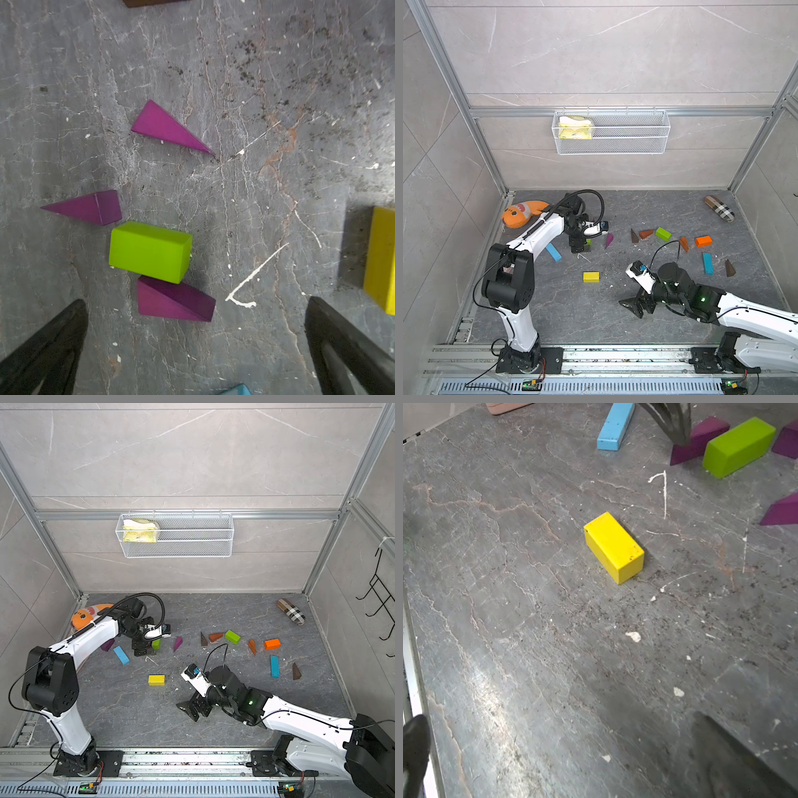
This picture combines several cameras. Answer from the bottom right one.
Report fingertip-to-yellow painted brick near (613, 547) range. Use a full sentence. -> The distance separating the yellow painted brick near (613, 547) from the fingertips is 172 mm.
